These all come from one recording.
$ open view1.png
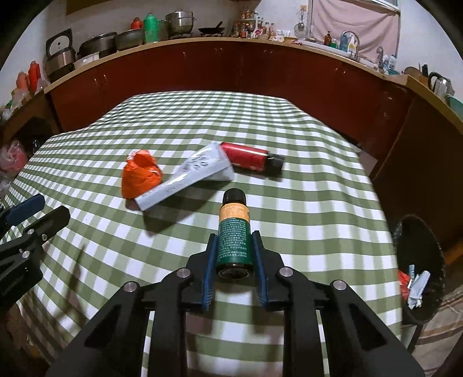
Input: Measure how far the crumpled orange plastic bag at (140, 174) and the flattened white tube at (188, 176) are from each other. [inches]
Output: Somewhere around 1.8 inches.
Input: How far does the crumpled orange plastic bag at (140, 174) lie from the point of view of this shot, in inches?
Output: I'd say 5.6 inches.
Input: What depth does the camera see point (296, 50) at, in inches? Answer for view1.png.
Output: Around 44.2 inches.
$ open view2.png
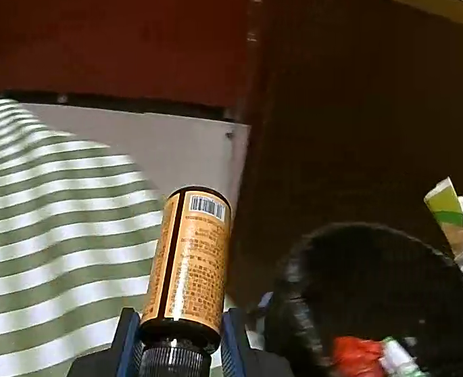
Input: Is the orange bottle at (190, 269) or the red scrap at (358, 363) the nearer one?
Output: The orange bottle, by the look of it.
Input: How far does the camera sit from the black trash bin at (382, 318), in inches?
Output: I'd estimate 17.1 inches.
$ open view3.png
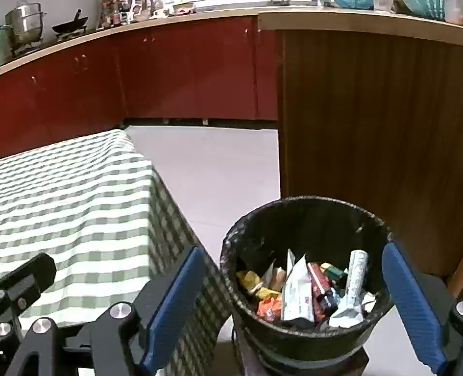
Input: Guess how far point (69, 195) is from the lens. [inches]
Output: Roughly 15.8 inches.
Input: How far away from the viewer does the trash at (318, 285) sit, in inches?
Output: It's roughly 13.9 inches from the lens.
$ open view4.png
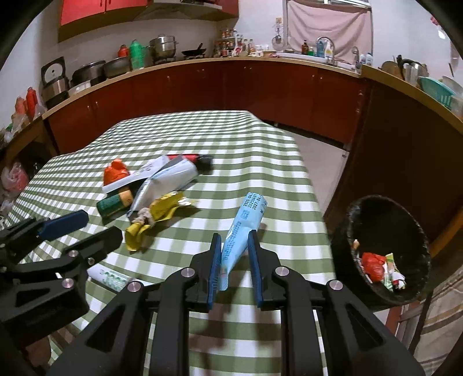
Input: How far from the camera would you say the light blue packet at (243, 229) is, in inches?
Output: Maybe 5.2 inches.
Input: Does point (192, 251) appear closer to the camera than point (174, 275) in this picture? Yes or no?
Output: no
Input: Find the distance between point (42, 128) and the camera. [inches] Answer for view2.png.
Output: It's about 14.4 inches away.
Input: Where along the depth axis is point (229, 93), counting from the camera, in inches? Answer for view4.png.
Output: I'd estimate 71.2 inches.
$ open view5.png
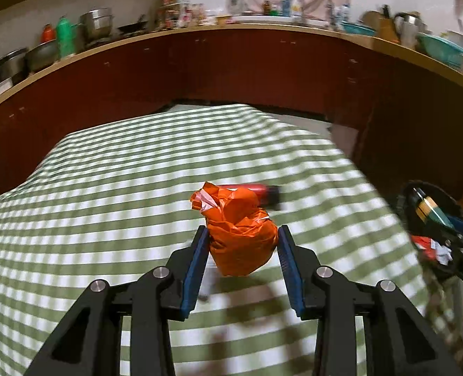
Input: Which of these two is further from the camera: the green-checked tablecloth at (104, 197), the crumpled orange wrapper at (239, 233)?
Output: The green-checked tablecloth.
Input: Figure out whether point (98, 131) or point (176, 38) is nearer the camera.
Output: Point (98, 131) is closer to the camera.
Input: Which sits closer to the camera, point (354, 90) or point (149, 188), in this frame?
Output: That's point (149, 188).
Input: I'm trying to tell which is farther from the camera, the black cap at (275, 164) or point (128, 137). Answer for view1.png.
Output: Point (128, 137), by depth.
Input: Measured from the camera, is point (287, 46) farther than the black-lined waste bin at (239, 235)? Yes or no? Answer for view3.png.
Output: yes
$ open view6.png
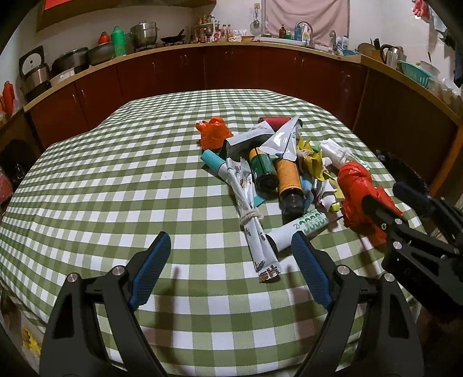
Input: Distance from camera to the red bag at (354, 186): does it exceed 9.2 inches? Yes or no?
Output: no
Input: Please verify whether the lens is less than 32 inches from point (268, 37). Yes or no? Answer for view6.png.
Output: no
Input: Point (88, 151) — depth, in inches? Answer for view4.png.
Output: Close to 13.5 inches.
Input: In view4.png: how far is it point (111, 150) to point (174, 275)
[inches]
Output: approx 15.3 inches
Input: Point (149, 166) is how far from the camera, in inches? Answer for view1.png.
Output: 6.2 inches or so.
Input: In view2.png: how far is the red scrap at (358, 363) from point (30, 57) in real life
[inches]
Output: The distance is about 71.1 inches.
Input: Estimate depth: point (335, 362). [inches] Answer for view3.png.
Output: It's about 12.9 inches away.
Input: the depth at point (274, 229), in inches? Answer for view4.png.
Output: Roughly 6.5 inches.
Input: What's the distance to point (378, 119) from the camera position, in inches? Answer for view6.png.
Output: Close to 19.2 inches.
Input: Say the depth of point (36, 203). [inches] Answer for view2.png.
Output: Somewhere near 11.0 inches.
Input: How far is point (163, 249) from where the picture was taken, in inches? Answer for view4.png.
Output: 6.2 inches from the camera.
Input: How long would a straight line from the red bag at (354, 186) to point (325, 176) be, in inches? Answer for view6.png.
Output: Close to 1.5 inches.
